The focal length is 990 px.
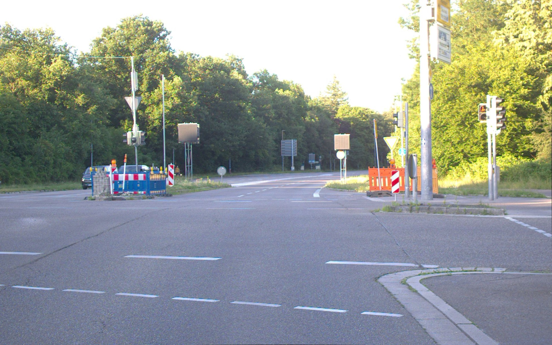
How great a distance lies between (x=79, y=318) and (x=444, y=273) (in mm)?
5071

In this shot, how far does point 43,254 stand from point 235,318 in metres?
6.87

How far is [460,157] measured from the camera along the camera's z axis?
6097 centimetres

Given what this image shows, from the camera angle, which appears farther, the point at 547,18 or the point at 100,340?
the point at 547,18

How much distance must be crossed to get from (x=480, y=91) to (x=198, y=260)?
160 feet

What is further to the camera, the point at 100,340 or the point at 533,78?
the point at 533,78

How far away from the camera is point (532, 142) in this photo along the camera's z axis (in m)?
59.6

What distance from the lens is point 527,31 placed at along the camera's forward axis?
65354mm

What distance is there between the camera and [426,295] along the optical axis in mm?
10492

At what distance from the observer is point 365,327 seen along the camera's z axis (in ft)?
28.0

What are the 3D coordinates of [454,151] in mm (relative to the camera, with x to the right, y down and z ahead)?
(11095, -1073, 60555)

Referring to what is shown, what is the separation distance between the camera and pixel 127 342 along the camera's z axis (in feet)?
25.9

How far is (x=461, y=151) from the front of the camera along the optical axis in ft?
198

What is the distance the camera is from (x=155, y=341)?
8033 millimetres

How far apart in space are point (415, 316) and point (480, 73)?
53053mm

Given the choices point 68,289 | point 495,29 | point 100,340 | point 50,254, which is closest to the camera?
point 100,340

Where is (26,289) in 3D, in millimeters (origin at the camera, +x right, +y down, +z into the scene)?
(-2773, 1346, 11047)

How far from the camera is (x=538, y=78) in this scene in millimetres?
61153

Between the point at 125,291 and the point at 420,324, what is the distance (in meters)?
3.61

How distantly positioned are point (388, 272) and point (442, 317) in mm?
3342

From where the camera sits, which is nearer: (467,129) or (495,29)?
(467,129)

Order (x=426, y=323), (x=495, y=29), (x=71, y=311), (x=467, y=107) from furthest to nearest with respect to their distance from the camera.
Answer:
(x=495, y=29), (x=467, y=107), (x=71, y=311), (x=426, y=323)

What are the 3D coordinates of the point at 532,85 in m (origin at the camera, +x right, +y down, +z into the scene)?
(15.98, -5.16, 61.02)
